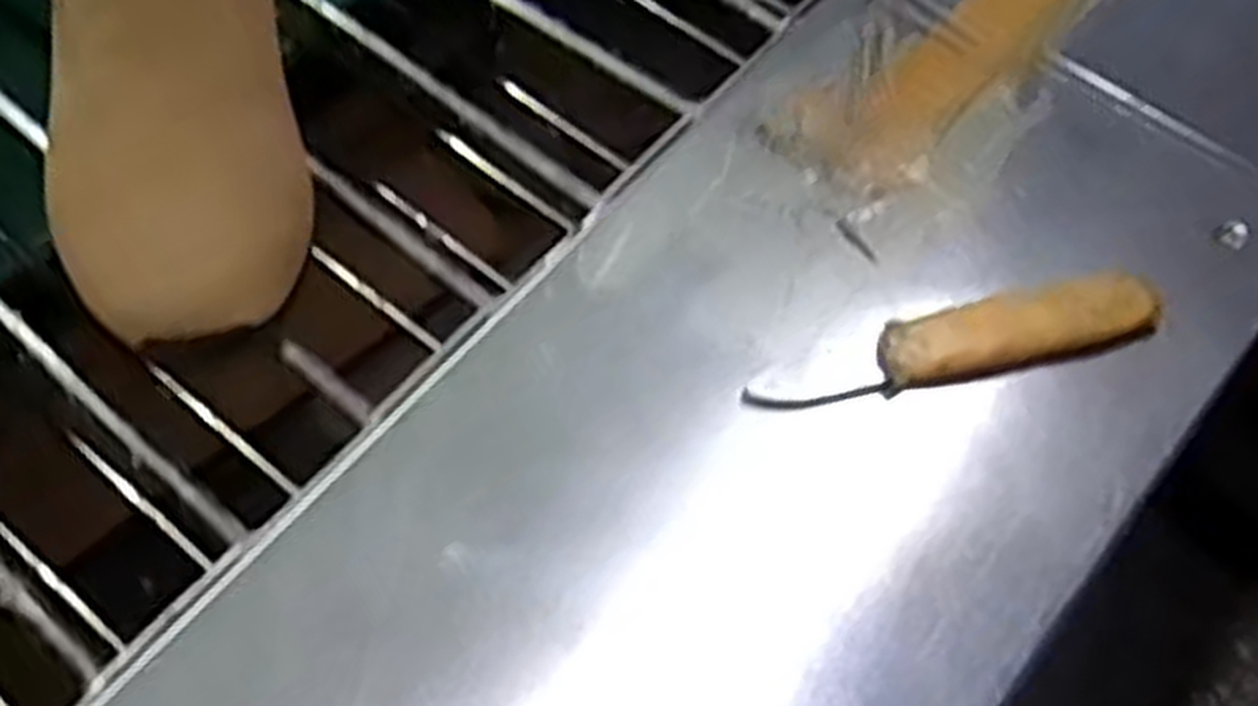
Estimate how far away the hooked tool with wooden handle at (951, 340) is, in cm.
47.0
